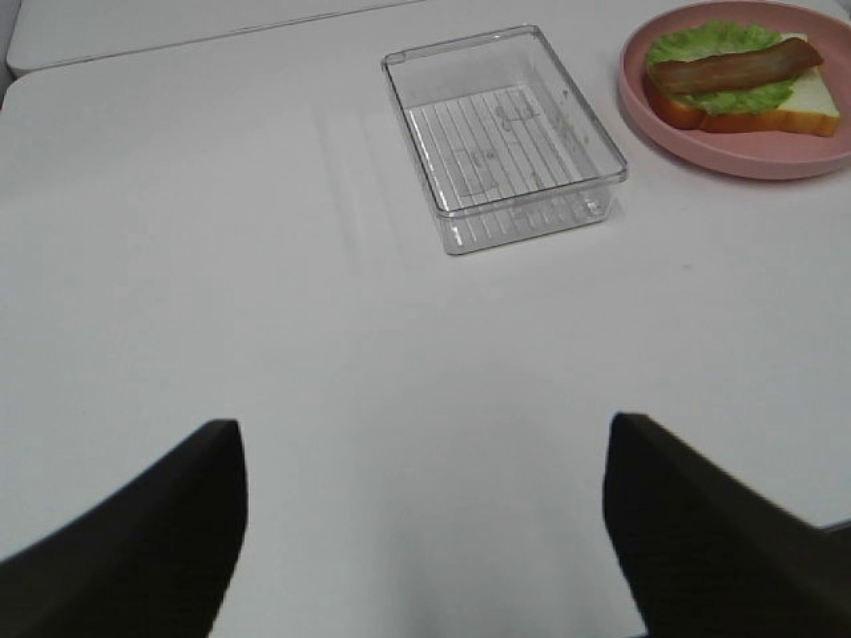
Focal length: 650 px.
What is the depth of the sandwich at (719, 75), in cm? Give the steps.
Actual size ≈ 13.4 cm
Edges: (647, 73), (822, 80)
Size in pixels = √((822 - 647)² + (80 - 73)²) = 175 px
Depth = focal length · actual size / size in pixels = 650 · 13.4 / 175 = 49.8 cm
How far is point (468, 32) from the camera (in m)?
0.635
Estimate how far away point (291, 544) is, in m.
0.348
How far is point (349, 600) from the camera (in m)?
0.330
